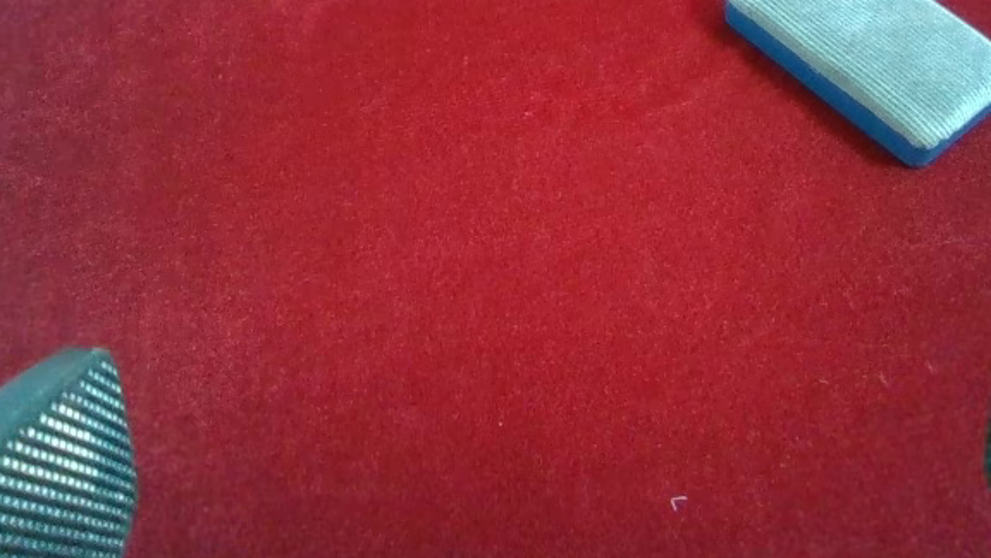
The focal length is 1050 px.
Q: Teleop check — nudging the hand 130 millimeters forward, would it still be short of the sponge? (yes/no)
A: yes
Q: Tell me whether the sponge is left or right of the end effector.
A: right
